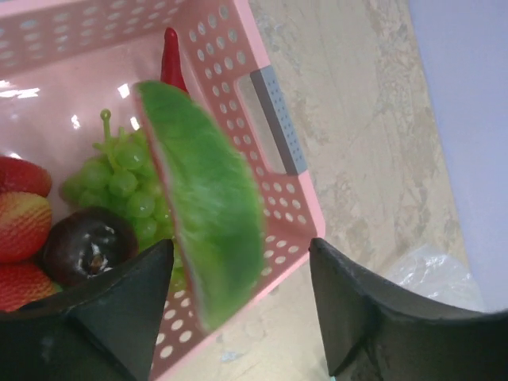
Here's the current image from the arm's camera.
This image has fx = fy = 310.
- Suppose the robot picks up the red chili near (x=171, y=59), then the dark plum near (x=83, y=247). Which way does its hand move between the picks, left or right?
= left
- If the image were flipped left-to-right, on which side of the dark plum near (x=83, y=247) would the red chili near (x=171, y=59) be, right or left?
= left
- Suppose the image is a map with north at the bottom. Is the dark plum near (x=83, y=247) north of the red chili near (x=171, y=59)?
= yes
